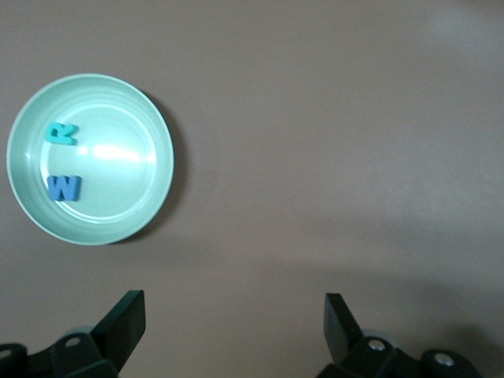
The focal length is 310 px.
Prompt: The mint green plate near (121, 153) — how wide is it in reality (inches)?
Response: 7.9 inches

